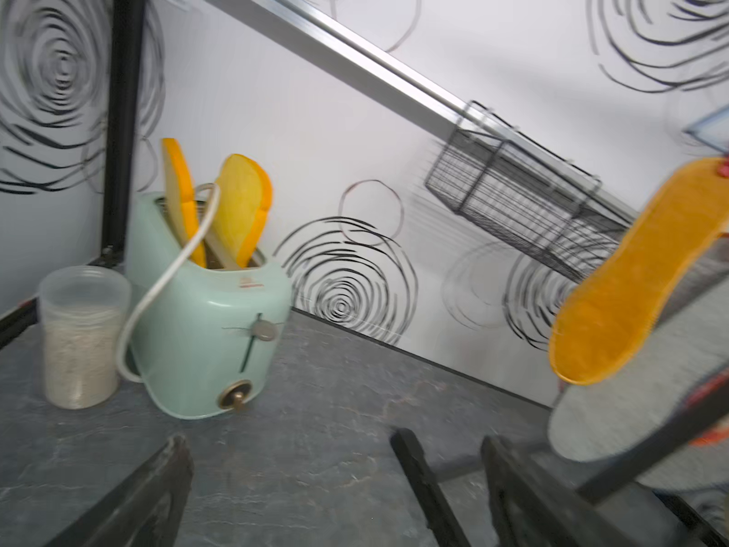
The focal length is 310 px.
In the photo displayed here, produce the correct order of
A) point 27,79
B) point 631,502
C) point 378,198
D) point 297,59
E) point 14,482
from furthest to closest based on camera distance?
point 631,502 > point 378,198 > point 297,59 > point 27,79 > point 14,482

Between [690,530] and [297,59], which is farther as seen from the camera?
[690,530]

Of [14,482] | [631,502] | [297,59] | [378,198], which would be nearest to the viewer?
[14,482]

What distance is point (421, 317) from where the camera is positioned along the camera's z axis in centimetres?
66.9

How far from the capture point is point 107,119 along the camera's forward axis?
16.49 inches

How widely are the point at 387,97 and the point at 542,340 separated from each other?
0.593m

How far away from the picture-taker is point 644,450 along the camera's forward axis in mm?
265

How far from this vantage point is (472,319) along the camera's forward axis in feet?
2.252

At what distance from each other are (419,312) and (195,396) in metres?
0.468

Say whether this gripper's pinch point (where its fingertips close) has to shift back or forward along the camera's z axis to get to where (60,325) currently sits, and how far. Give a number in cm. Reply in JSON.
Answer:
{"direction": "forward", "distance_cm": 13.7}

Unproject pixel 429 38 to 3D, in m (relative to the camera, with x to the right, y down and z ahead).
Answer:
(0.090, -0.312, 0.448)

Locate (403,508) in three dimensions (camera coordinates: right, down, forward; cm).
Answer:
(4.5, 26.8, 37.3)

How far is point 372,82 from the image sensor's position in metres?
0.466

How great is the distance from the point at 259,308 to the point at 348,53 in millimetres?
351

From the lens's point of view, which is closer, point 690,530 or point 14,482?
point 14,482

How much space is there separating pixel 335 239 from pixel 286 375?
25.2cm

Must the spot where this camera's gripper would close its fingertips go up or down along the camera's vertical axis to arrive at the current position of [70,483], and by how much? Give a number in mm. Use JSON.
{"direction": "down", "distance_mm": 117}

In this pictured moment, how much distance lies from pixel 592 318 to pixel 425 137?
0.333 metres

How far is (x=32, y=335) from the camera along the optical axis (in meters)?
0.307

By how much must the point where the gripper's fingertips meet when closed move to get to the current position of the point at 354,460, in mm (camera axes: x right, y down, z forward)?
(-5, 174, 297)

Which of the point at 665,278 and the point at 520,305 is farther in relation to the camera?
the point at 520,305

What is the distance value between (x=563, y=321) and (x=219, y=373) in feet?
1.267

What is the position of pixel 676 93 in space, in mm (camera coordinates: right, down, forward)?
(458, -249, 503)

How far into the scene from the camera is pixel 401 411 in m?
0.499

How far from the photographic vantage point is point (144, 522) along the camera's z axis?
0.068m

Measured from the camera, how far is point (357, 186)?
1.776 feet

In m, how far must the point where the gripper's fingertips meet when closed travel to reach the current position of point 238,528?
0.272
